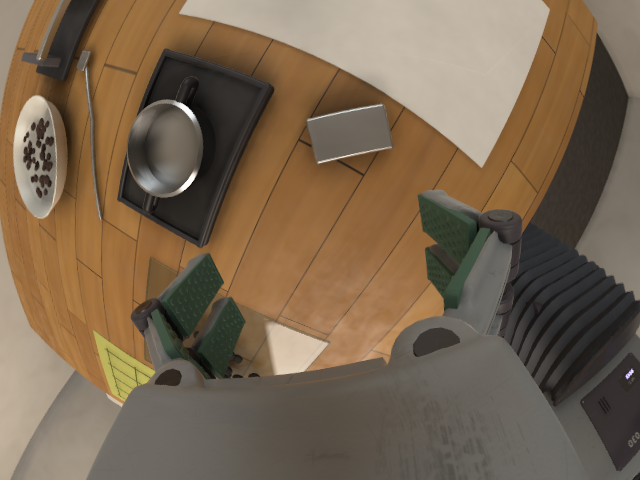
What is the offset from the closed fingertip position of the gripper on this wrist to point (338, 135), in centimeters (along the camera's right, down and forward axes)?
(1.7, -11.2, 8.7)

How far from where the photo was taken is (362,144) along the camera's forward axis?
0.219 metres

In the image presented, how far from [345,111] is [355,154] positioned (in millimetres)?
43

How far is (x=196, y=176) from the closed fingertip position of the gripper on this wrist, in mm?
163

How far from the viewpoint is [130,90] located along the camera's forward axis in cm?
20.7

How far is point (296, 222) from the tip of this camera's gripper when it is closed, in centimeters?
15.8

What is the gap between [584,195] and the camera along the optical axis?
952 mm

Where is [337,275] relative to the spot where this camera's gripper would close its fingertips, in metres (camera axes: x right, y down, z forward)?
(0.022, 0.031, 0.180)

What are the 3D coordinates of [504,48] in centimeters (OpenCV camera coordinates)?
(23.4, -24.3, 17.9)

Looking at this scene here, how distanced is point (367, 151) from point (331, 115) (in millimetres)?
48

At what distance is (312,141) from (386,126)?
7.2cm

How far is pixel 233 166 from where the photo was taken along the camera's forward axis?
0.237 meters

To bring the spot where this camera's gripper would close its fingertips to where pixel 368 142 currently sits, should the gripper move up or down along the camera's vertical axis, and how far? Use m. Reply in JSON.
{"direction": "up", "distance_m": 0.107}

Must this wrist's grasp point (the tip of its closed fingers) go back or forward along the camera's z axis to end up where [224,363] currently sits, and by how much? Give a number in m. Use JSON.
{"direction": "back", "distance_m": 0.021}

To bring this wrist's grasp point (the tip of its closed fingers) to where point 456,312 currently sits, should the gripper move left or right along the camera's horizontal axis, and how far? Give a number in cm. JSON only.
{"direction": "right", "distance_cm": 2.9}

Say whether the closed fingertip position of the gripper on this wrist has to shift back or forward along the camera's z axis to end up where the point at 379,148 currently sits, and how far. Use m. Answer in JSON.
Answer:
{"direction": "forward", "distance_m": 0.091}

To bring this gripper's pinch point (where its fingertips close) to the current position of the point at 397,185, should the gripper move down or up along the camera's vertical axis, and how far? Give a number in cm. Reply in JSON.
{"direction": "up", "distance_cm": 7.5}

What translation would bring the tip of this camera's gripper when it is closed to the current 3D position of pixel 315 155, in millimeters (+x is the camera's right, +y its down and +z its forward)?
(-5, -94, 95)

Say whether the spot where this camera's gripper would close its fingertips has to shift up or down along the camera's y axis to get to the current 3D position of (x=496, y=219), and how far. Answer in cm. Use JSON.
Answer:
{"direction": "up", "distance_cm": 2.1}

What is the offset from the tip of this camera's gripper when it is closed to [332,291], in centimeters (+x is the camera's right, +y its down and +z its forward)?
(1.6, 5.3, 18.9)
